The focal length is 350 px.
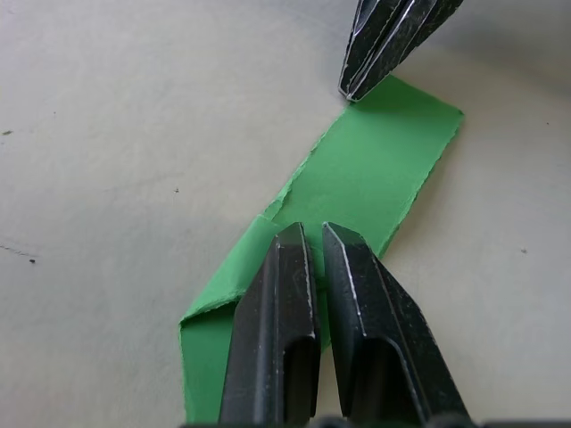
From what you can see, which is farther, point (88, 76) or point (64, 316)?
point (88, 76)

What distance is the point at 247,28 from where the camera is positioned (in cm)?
13.4

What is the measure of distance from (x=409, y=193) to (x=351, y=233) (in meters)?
0.04

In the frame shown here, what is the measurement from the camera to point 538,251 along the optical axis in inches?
4.38

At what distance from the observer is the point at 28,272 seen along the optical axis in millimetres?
94

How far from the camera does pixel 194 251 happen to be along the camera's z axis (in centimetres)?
10.0

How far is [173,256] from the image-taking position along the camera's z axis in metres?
0.10

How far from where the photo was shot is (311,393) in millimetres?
63

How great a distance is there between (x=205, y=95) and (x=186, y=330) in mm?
77

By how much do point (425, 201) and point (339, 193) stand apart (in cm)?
2.9

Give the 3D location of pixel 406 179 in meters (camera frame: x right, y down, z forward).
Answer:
(0.040, -0.011, 0.117)

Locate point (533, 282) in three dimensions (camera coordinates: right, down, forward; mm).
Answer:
(77, 22, 108)

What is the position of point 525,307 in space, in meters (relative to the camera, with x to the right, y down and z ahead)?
(0.072, 0.028, 0.104)

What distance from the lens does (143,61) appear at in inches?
4.89

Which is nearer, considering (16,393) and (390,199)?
(16,393)

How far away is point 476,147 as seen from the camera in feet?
0.40

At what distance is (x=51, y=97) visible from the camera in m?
0.12

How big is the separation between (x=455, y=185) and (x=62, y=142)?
12.8cm

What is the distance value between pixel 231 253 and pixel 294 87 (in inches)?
2.51

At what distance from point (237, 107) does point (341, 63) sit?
0.04 metres

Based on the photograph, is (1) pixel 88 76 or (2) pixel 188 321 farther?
(1) pixel 88 76
